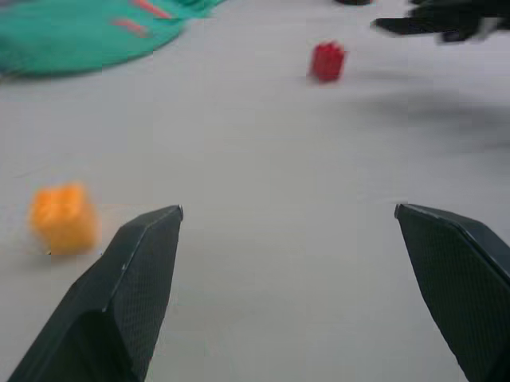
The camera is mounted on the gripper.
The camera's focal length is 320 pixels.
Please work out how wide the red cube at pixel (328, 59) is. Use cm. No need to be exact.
around 4cm
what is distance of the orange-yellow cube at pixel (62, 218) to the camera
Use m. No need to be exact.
around 0.20m
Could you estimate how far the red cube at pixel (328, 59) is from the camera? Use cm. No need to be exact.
around 40cm
